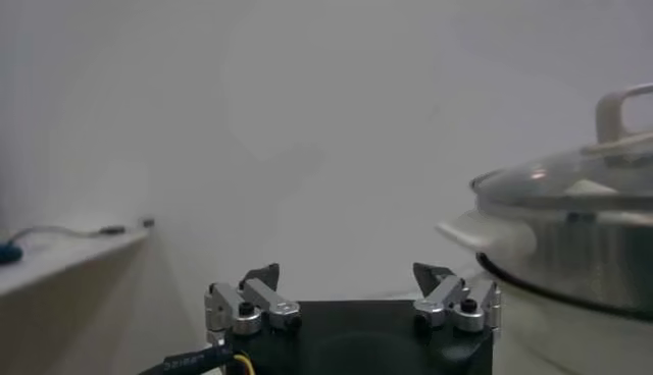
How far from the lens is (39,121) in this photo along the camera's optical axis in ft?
1.939

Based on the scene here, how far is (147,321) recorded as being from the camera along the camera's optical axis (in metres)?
0.611

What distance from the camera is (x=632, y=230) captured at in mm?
182

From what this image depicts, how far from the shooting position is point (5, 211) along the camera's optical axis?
0.599 metres

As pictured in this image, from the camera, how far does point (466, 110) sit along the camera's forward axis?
591mm

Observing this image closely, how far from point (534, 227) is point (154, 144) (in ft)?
1.943

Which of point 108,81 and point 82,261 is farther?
point 108,81

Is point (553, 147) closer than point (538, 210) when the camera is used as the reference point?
No

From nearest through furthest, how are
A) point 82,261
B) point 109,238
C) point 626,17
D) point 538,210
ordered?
point 538,210, point 82,261, point 109,238, point 626,17

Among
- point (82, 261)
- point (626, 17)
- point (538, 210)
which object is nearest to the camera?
point (538, 210)

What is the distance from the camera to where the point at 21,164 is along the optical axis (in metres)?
0.596

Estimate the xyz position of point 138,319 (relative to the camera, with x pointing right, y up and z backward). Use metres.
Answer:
(-0.352, -0.236, -0.610)

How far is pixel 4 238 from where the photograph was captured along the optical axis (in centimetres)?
59.4

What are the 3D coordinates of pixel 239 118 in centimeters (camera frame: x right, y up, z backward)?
(-16.0, 12.7, -59.3)

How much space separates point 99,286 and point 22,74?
15.68 inches

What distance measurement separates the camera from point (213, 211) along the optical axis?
1.981 ft

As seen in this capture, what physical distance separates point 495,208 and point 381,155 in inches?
13.54

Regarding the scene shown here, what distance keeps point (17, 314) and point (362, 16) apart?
0.814 meters

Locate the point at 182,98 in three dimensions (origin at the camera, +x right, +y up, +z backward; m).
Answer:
(-0.261, 0.163, -0.590)

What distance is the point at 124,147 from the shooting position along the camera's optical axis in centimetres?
59.5

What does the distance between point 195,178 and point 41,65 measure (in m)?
0.333

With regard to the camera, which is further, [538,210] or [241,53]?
[241,53]

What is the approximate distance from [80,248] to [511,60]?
2.452ft
